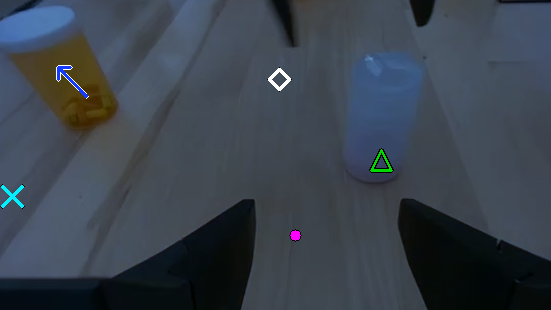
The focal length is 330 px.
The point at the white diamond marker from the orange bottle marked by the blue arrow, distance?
0.140 m
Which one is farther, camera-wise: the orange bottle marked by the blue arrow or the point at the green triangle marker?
the orange bottle marked by the blue arrow
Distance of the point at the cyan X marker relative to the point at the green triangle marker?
0.205 m
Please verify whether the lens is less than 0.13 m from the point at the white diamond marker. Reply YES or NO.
NO
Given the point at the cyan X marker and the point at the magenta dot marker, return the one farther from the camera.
the point at the cyan X marker
